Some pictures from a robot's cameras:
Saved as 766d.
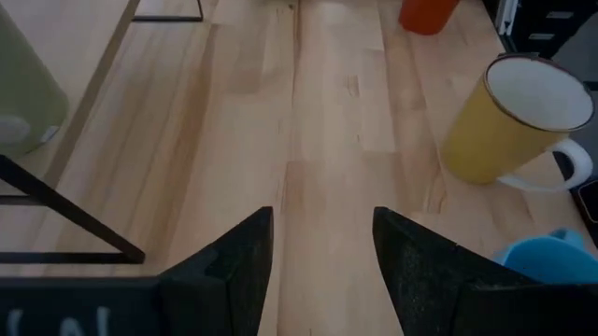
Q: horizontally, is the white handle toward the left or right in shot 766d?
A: right
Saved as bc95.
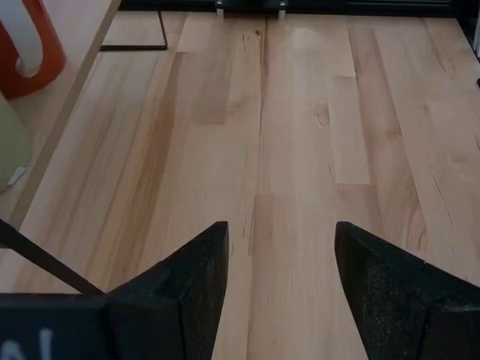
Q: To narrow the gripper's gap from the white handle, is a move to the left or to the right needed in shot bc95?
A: left
